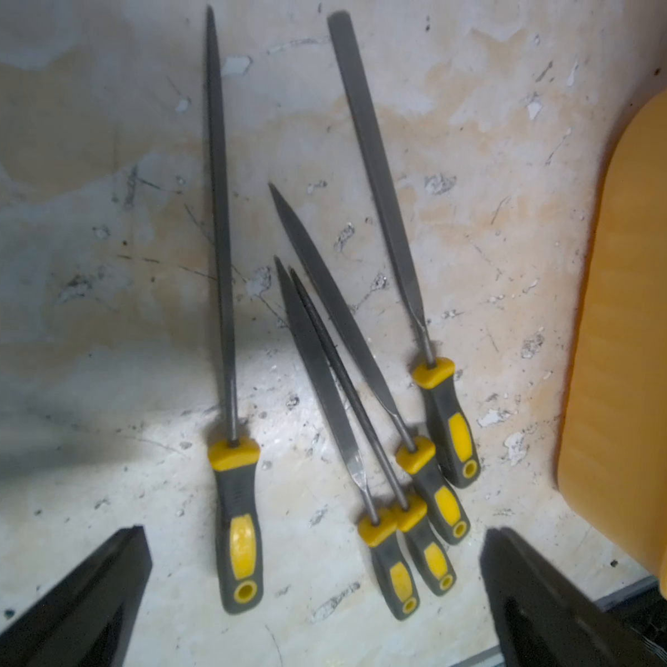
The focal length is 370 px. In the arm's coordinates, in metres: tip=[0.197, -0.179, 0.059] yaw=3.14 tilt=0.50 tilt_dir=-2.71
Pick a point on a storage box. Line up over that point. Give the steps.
Storage box: pixel (660, 301)
Going straight down, the gripper lands at: (264, 446)
Error right in the picture ≈ 0.165 m
Error up in the picture ≈ 0.044 m
Picture right, in the arm's axes = (cos(yaw), sin(yaw)) = (cos(3.14), sin(3.14)) = (-1.000, 0.002)
Picture up, in the arm's axes = (-sin(yaw), cos(yaw)) = (-0.002, -1.000)
Move = error right × picture right + error up × picture up = 0.165 × (-1.000, 0.002) + 0.044 × (-0.002, -1.000) = (-0.165, -0.044) m
Target = tip + move = (0.197, -0.179) + (-0.165, -0.044) = (0.032, -0.223) m
Length of the move = √((-0.165)² + (-0.044)²) = 0.171 m
Lined up before the move (within 0.02 m)? 0.171 ≥ 0.02, so no
